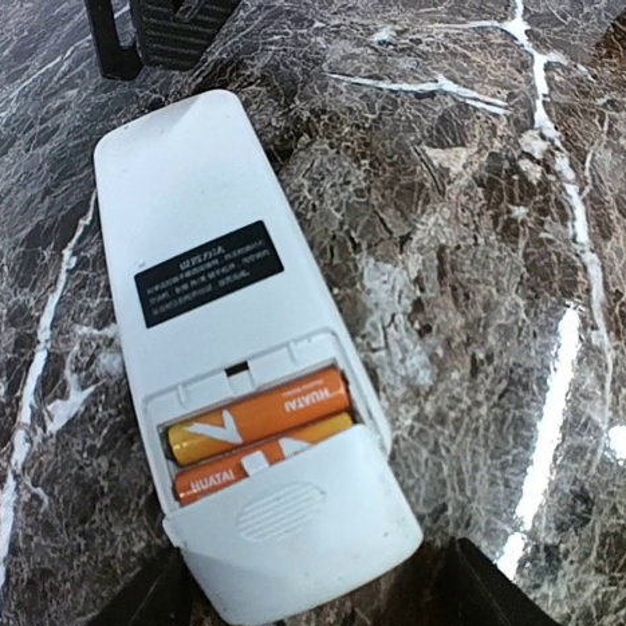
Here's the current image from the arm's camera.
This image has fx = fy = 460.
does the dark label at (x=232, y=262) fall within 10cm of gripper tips Yep.
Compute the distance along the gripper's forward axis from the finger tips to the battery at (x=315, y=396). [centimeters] 2.4
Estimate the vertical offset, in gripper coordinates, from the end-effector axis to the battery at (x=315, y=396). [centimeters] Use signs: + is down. -3.1
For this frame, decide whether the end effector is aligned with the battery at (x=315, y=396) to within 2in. Yep.
